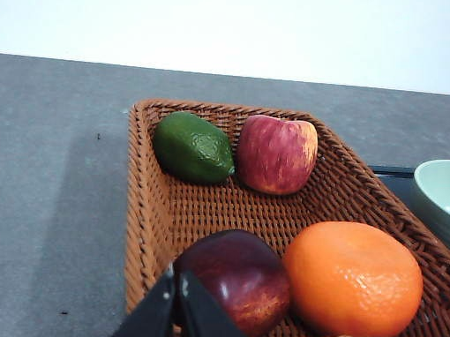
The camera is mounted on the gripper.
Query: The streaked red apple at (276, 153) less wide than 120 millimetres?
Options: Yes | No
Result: Yes
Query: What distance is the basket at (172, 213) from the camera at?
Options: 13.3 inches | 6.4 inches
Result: 13.3 inches
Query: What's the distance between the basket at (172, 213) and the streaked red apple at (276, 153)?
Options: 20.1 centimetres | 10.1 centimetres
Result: 10.1 centimetres
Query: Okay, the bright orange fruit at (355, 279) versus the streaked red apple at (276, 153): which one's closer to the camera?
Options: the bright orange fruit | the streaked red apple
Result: the bright orange fruit
